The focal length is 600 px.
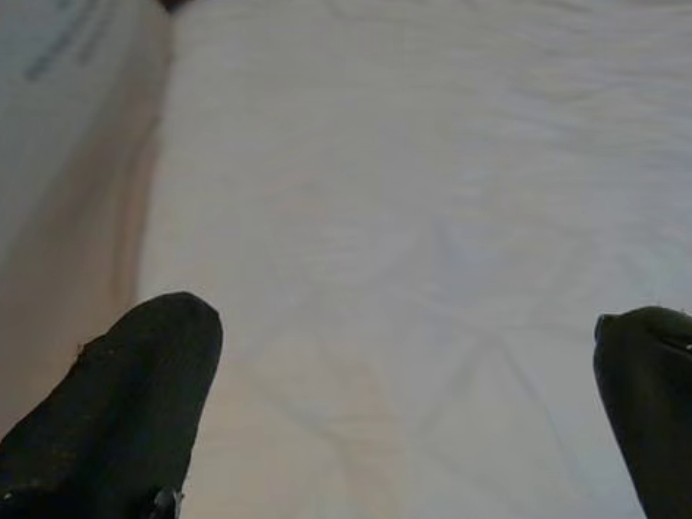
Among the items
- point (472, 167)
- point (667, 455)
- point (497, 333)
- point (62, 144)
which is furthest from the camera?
point (472, 167)

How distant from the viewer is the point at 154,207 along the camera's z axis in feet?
1.78

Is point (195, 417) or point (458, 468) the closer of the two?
point (195, 417)

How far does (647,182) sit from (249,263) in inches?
12.08

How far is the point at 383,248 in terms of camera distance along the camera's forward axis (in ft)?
1.45

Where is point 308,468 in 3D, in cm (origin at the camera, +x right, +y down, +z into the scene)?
(-2.0, 11.1, 31.3)

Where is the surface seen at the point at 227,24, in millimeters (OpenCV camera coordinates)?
(-172, -343, 894)

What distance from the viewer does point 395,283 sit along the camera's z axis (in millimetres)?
412

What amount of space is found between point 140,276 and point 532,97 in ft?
1.30

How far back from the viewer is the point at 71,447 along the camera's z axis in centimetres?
6.0

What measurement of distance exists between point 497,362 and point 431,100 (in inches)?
13.60

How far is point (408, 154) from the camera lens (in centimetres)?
53.9

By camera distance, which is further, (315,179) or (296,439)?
(315,179)

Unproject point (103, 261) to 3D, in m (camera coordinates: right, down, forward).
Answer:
(-0.173, 0.002, 0.433)

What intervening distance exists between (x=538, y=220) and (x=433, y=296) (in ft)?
0.35

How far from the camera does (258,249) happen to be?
0.47 metres

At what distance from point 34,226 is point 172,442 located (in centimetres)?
32.3

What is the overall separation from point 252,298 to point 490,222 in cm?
18.3

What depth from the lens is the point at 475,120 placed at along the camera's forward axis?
0.56 metres

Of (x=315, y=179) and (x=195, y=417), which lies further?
(x=315, y=179)

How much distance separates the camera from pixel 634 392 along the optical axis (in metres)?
0.09

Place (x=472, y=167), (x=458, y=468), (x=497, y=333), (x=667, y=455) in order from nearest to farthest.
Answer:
1. (x=667, y=455)
2. (x=458, y=468)
3. (x=497, y=333)
4. (x=472, y=167)

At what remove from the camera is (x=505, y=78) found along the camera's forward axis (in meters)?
0.62
